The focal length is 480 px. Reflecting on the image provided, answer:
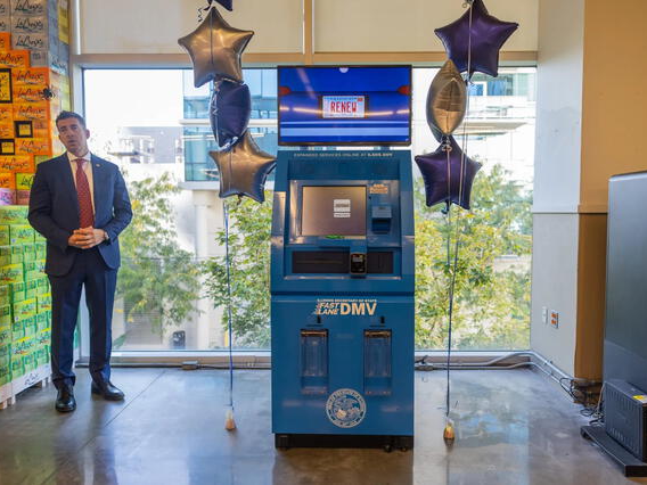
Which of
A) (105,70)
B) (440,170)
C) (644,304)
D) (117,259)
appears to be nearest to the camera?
(644,304)

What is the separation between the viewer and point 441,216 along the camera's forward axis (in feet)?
13.6

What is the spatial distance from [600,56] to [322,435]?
3043 mm

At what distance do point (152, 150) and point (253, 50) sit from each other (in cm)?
121

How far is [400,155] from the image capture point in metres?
2.77

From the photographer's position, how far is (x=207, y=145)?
13.7ft

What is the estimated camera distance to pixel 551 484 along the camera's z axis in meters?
2.36

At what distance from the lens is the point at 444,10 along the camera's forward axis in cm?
385

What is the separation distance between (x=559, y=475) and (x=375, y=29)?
334 cm

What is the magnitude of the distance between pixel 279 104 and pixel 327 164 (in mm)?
512

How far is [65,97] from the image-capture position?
3.99 metres

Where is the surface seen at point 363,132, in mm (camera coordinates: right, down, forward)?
(247, -670, 2945)

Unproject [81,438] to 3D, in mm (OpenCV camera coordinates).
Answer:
(-1416, 1151, 2860)

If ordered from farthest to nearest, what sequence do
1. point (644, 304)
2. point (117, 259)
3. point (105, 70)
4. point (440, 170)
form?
point (105, 70) > point (117, 259) > point (440, 170) > point (644, 304)

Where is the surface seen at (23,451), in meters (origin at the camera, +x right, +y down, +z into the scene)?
(-1.67, 1.16, 2.72)

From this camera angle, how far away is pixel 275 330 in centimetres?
267

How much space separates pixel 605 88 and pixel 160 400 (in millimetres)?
3757

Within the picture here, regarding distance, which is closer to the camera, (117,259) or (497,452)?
(497,452)

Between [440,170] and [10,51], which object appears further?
[10,51]

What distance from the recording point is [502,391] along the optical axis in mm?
3555

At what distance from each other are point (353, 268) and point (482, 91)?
92.9 inches

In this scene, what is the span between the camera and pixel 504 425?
2999 millimetres

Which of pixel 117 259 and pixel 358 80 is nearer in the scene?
pixel 358 80
